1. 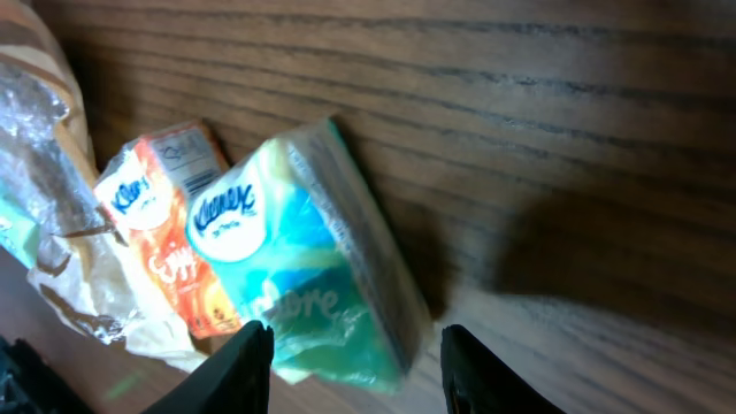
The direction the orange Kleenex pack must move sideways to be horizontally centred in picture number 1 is right.
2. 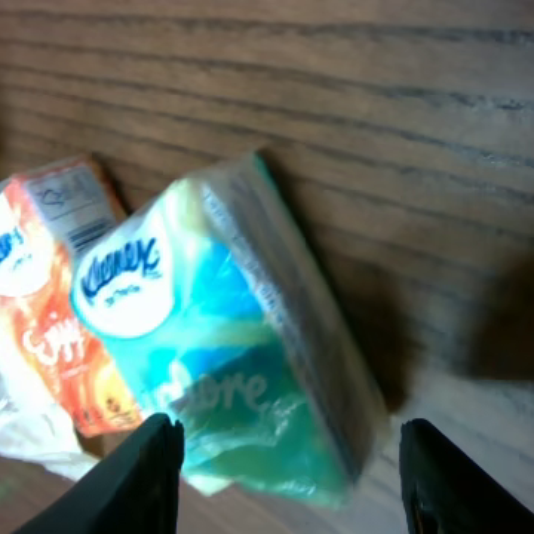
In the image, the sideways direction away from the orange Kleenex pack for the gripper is right.
